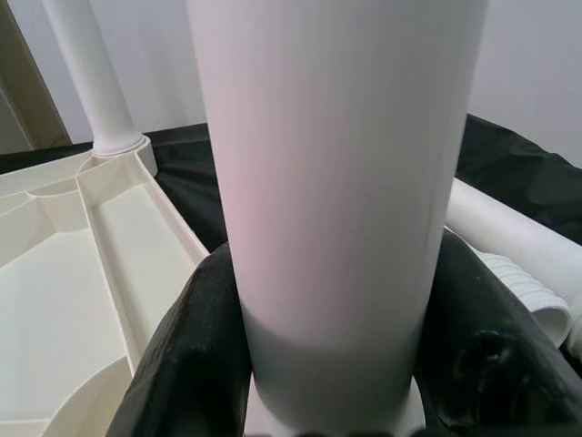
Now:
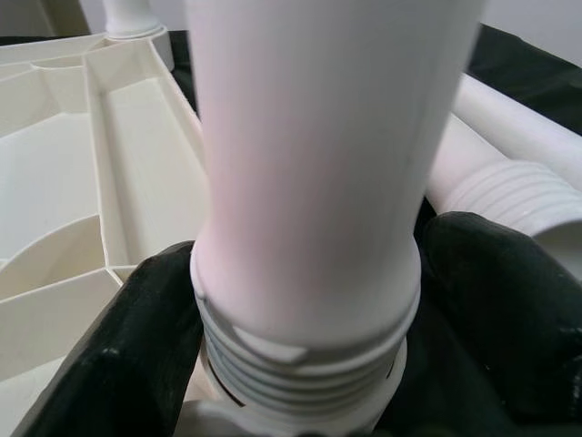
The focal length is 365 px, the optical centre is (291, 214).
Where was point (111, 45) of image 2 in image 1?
[100, 163]
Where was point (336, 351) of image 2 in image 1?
out of view
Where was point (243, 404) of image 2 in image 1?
out of view
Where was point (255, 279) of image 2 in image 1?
out of view
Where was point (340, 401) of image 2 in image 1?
out of view
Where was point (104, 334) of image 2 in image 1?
on the gripper
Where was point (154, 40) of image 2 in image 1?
[138, 152]
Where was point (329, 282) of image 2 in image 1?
out of view
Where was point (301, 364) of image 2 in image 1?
out of view
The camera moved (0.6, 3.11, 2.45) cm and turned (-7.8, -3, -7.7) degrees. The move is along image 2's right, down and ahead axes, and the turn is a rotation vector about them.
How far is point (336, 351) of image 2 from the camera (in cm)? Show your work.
Match in image 1: out of view, so can't triangulate
Depth ≈ 5.8 cm
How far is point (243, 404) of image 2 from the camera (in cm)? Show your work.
Match in image 1: out of view, so can't triangulate
Depth ≈ 7.0 cm
